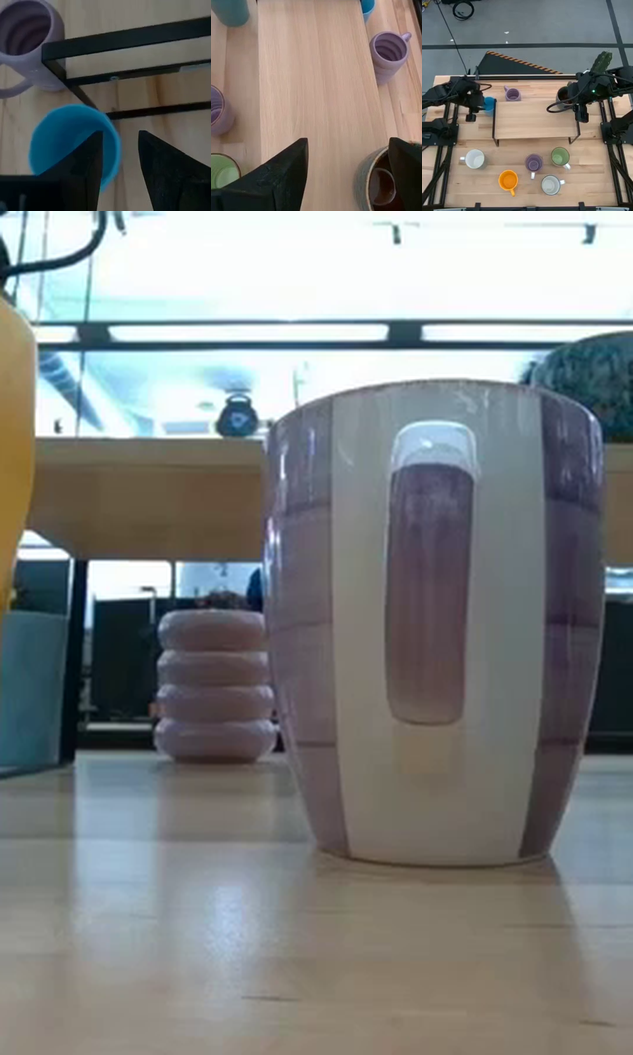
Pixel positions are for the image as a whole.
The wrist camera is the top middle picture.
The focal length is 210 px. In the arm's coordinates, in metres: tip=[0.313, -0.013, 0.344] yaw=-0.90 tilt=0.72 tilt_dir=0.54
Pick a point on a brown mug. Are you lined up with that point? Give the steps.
Brown mug: pixel (385, 189)
Spot straight below the gripper: (321, 172)
Gap right in the picture ≈ 0.095 m
Gap up in the picture ≈ -0.024 m
Picture right, in the arm's axes = (cos(yaw), sin(yaw)) = (cos(-0.90), sin(-0.90)) = (0.622, -0.783)
Picture up, in the arm's axes = (-sin(yaw), cos(yaw)) = (0.783, 0.622)
Move = gap right × picture right + gap up × picture up = 0.095 × (0.622, -0.783) + (-0.024) × (0.783, 0.622) = (0.040, -0.089) m
Goal = tip + move = (0.313, -0.013) + (0.040, -0.089) = (0.353, -0.102) m
Length of the move = √(0.040² + (-0.089)²) = 0.098 m
Lined up (within 0.02 m)? 0.098 ≥ 0.02, so no
